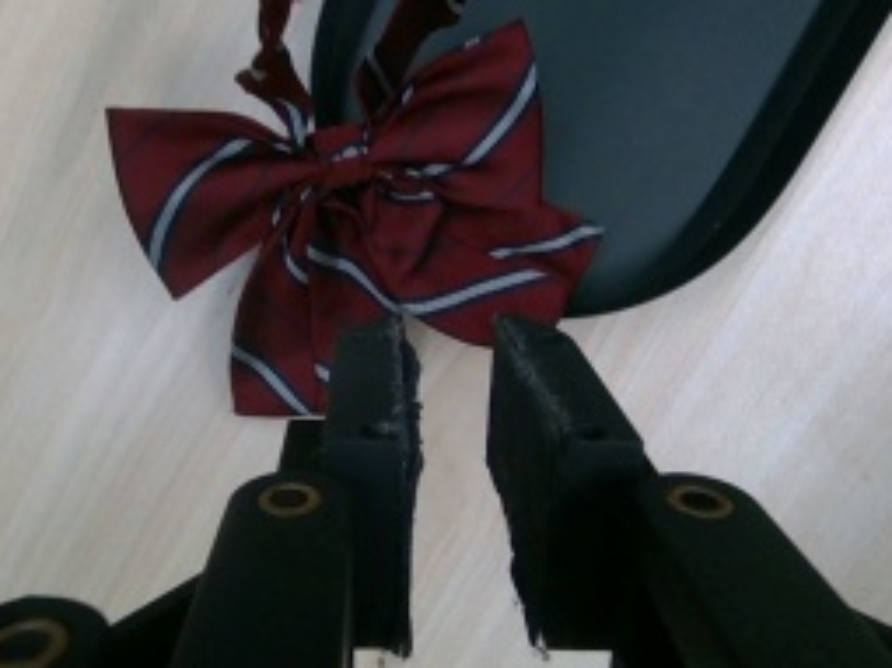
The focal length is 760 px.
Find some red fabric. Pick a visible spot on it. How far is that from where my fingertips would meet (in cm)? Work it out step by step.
Where the fingertips would meet: pixel (450, 376), depth ≈ 11.2 cm
Red fabric: pixel (390, 211), depth ≈ 23.6 cm
Ahead = object depth − fingertip depth = 23.6 − 11.2 = 12.4 cm
Right of the fingertips ≈ -0.7 cm
Down from the fingertips ≈ -4.4 cm
Total distance = √(ahead² + right² + down²) = √(12.4² + (-0.7)² + (-4.4)²) = 13.2 cm
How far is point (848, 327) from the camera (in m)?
0.252
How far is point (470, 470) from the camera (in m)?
0.273
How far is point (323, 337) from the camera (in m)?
0.260
